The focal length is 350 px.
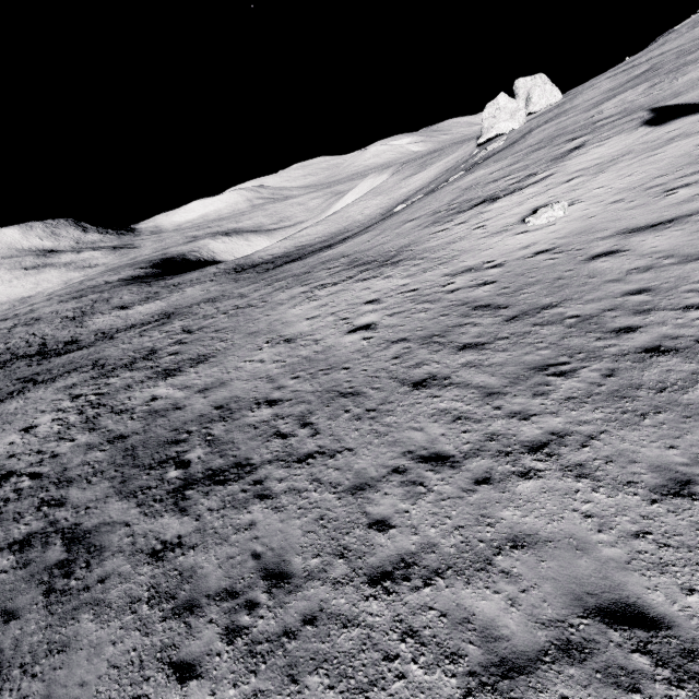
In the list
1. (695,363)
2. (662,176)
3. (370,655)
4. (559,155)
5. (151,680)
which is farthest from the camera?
(559,155)

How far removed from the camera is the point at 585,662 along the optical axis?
4453 mm

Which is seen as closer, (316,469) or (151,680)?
(151,680)

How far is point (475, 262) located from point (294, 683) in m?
16.9

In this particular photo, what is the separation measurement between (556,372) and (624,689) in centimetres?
632

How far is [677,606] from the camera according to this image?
4.59 meters

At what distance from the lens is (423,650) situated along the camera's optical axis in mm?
5148

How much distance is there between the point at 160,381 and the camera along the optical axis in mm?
19922

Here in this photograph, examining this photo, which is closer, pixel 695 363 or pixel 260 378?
pixel 695 363

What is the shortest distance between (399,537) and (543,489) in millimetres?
2883

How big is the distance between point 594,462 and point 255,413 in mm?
10442

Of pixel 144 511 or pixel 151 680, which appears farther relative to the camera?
pixel 144 511

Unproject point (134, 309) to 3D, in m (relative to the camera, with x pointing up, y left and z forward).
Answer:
(6.15, 33.08, 53.88)

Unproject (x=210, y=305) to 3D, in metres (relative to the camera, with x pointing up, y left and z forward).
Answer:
(4.62, 14.56, 36.53)

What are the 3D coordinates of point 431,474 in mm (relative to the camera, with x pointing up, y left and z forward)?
(-2794, -1842, 7809)

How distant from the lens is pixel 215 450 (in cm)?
1177

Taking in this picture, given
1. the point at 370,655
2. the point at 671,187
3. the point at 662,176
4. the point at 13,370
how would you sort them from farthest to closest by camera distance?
the point at 13,370, the point at 662,176, the point at 671,187, the point at 370,655

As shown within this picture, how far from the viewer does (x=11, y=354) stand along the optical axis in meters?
44.3

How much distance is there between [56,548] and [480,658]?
11.5 meters

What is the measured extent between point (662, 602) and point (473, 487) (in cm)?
303

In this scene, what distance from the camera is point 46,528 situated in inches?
433

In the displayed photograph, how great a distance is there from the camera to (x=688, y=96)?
2350cm

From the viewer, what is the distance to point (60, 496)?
12.4 meters
